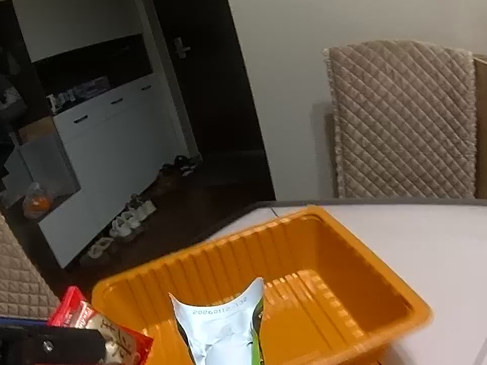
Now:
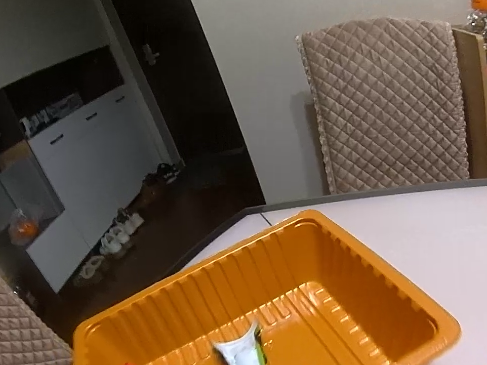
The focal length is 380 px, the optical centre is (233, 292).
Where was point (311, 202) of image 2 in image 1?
[318, 202]
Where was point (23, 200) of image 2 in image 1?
[41, 174]
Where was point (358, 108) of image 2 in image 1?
[375, 124]
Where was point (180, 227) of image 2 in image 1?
[191, 219]
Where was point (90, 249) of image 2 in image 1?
[100, 230]
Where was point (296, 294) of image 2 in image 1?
[295, 279]
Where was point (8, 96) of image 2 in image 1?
[38, 71]
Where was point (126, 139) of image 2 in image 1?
[148, 128]
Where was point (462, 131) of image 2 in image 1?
[472, 156]
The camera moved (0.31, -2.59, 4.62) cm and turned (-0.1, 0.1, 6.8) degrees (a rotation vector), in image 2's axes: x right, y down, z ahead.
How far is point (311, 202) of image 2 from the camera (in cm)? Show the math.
Same point in image 1: (318, 202)
Lens distortion: small
With the camera's turn undone = (318, 202) rotated by (0.1, -0.1, -6.8) degrees = (306, 192)
Parallax in y = 192 - 202 = -10 px
Pixels from centre = 192 - 292 = -100 px
Depth = (focal length · move down - pixels from centre · move ahead) / parallax = (380 · (-2.59) - (-100) · 4.62) / (-10) = (-984.2 - (-462)) / (-10) = -522.2 / (-10) = 52.2 cm
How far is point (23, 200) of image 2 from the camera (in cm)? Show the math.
Same point in image 1: (41, 174)
Lens distortion: too large to triangulate
Estimated depth ≈ 201.8 cm
